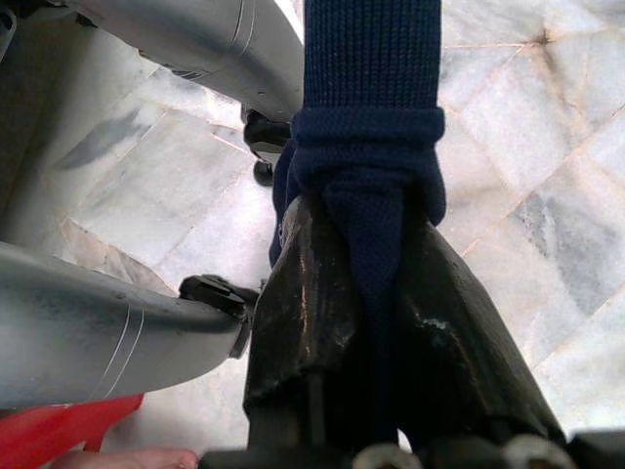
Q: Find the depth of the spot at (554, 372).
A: Along the camera's viewing axis, the spot at (554, 372) is 72.5 cm out.
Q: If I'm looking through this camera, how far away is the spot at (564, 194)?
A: The distance from the camera to the spot at (564, 194) is 78.0 cm.
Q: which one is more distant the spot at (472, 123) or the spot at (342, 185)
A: Seen from the camera, of the spot at (472, 123) and the spot at (342, 185) the further one is the spot at (472, 123).
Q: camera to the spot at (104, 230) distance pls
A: Relative to the camera, the spot at (104, 230) sits at a depth of 84.0 cm.
